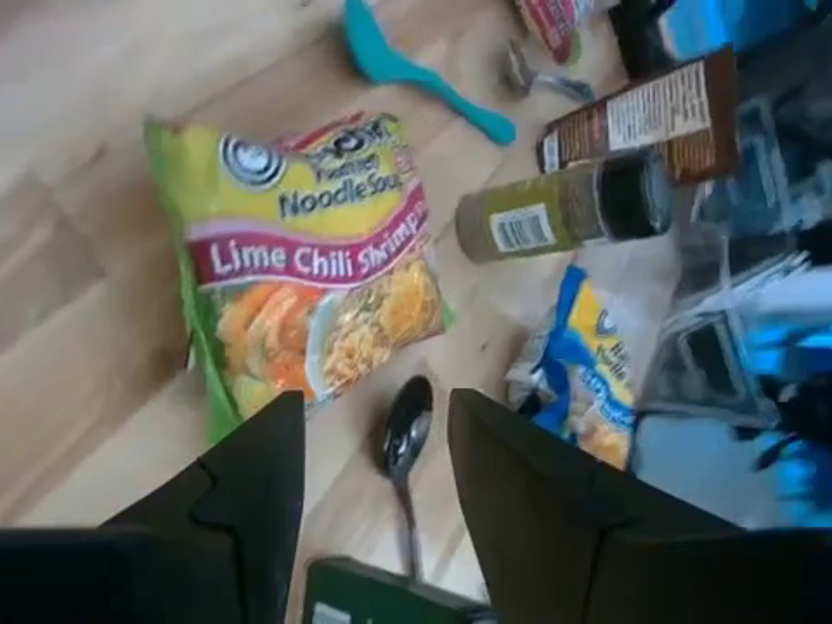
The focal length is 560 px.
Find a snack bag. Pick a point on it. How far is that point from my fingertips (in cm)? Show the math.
Where the fingertips would meet: pixel (386, 416), depth ≈ 11.0 cm
Snack bag: pixel (309, 288), depth ≈ 20.3 cm
Forward = object depth − fingertip depth = 20.3 − 11.0 = 9.3 cm
Right of the fingertips ≈ -1.9 cm
Down from the fingertips ≈ -3.0 cm
Total distance = √(forward² + right² + down²) = √(9.3² + (-1.9)² + (-3.0)²) = 10.0 cm
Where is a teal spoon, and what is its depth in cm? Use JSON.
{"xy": [383, 63], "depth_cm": 29.4}
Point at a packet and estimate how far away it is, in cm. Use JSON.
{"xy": [571, 364], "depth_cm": 33.9}
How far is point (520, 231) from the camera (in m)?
0.311
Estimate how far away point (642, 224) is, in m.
0.271
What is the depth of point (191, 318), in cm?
18.6
